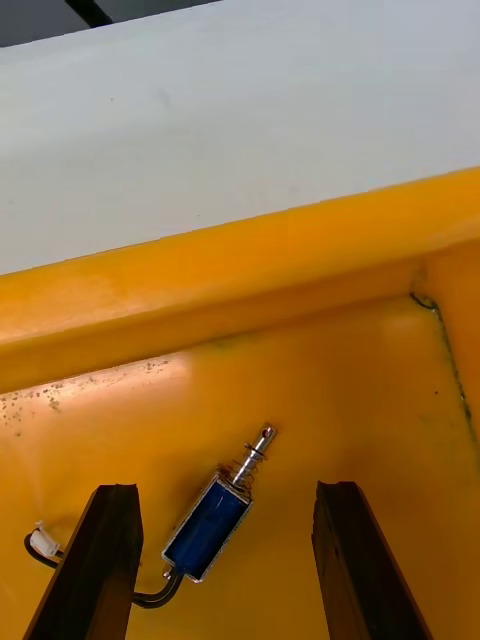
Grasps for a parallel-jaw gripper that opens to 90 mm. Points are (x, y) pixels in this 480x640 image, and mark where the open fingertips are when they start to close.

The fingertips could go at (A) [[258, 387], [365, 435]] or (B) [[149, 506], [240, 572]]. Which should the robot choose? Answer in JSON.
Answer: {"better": "B", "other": "misses"}

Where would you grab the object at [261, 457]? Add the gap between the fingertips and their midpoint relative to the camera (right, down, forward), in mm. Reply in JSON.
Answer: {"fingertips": [[164, 479], [258, 549]], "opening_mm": 39, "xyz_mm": [-6, 69, 132]}

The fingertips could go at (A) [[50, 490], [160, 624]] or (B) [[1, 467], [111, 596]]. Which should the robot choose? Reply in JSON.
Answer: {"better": "B", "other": "blocked"}

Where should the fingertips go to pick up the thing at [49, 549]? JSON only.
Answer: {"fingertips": [[32, 489], [74, 576]]}

